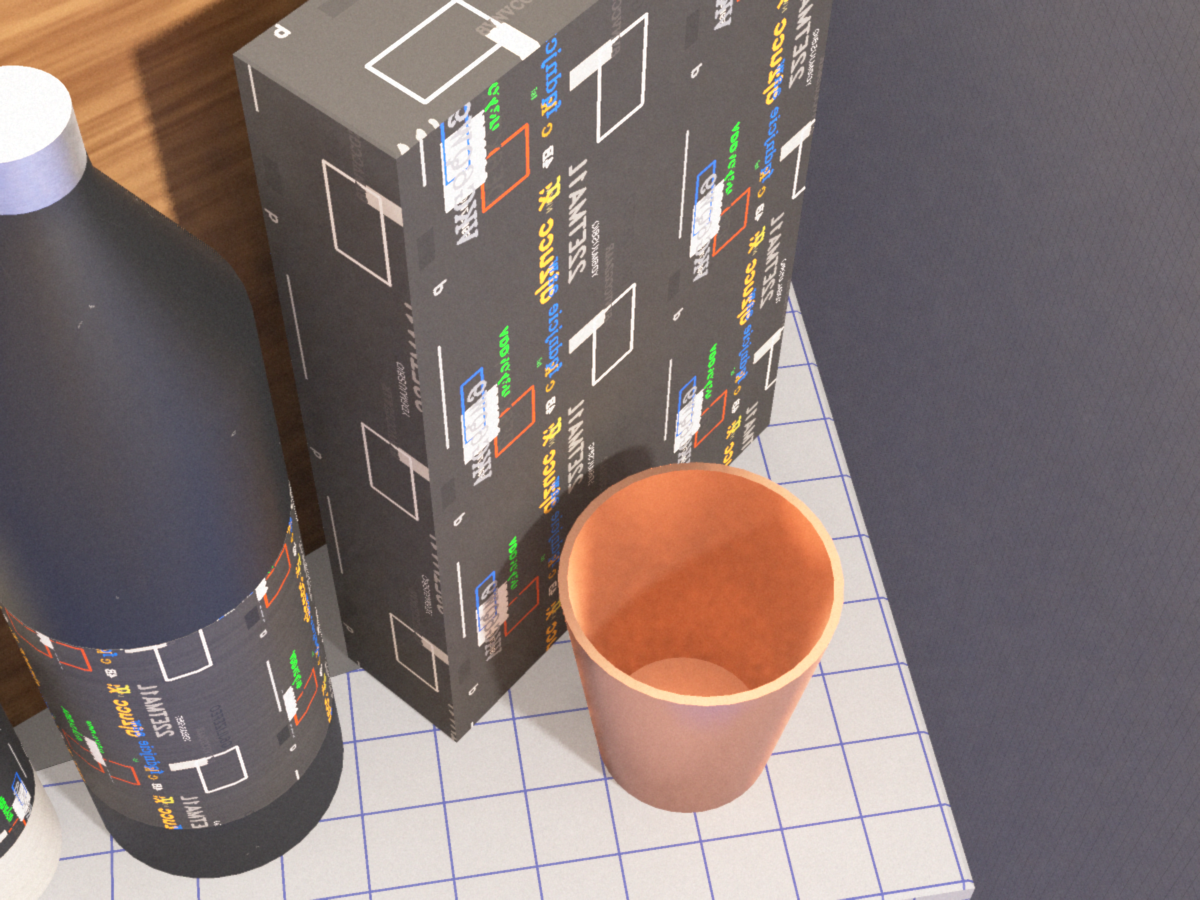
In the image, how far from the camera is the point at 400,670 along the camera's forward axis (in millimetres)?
648

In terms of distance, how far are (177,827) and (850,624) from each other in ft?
0.836

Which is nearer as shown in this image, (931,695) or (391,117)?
(391,117)

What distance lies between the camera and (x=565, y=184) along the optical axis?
0.495 metres

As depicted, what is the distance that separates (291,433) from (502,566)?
97 millimetres

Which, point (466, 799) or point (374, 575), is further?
point (466, 799)

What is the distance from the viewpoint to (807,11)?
0.557 metres

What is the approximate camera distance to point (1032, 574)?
3.586 ft

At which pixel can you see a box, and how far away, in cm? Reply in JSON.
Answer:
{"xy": [519, 287], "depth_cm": 50.6}

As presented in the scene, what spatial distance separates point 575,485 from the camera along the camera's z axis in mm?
615

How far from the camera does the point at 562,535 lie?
0.630 meters

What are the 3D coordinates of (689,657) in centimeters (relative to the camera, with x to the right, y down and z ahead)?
(3.3, 7.6, 67.6)

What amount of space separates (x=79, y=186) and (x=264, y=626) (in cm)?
16.1

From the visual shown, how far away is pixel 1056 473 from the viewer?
1032 millimetres

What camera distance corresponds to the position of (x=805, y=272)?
1.567m

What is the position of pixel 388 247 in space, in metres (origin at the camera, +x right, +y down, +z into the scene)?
(-0.052, -0.050, 0.453)

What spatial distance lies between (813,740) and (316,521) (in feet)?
0.657

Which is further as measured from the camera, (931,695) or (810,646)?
(931,695)
